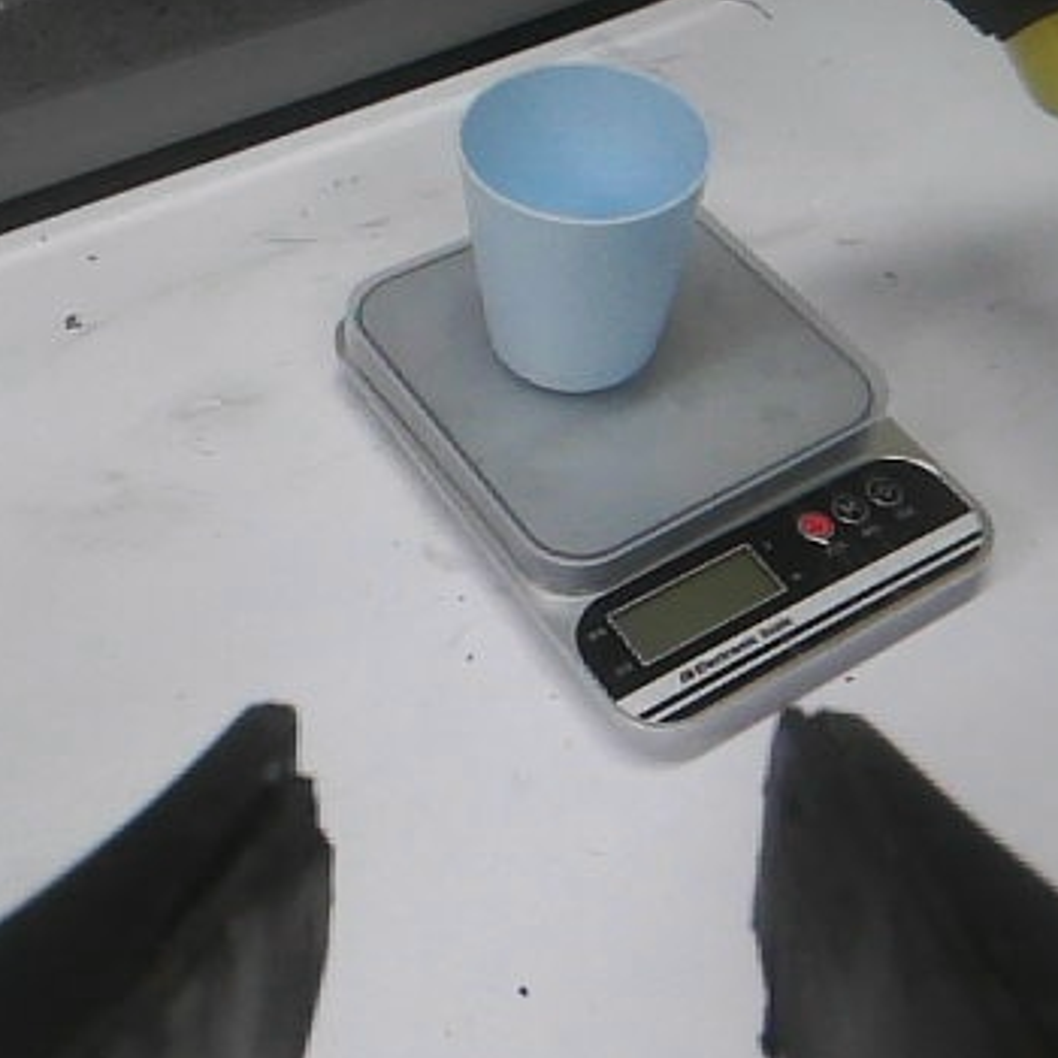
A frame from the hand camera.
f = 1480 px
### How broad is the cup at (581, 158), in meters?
0.064 meters

